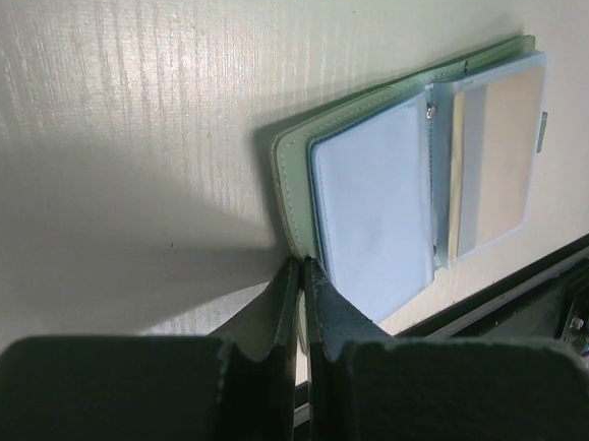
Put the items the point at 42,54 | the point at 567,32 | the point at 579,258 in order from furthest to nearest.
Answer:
the point at 579,258, the point at 567,32, the point at 42,54

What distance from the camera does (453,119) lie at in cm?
15.8

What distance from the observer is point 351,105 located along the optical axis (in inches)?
5.34

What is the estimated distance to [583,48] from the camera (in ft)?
0.730

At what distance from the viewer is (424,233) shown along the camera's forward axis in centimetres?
17.9

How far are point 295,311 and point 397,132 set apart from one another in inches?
3.44

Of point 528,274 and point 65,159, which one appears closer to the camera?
point 65,159

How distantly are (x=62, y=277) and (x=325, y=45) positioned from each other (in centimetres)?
10.1

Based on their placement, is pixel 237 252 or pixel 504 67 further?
pixel 504 67

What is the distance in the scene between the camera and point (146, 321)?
12.3cm

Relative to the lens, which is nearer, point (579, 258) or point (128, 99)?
point (128, 99)

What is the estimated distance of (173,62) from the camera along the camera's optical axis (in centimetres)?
10.2

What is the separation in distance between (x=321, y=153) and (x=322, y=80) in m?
0.024

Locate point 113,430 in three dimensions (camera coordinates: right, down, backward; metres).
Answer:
(-0.013, 0.016, -0.030)

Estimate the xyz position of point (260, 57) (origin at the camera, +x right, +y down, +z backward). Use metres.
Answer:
(-0.010, -0.047, -0.115)

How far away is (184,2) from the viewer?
9.8 cm

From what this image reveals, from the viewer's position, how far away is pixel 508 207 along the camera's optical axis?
0.674ft

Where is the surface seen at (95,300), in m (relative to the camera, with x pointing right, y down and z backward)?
(-0.055, 0.022, -0.111)

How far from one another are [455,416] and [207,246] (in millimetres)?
105

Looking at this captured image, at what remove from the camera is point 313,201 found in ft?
0.453

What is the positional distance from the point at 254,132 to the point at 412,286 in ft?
0.359

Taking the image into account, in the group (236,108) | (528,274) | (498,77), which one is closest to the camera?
(236,108)
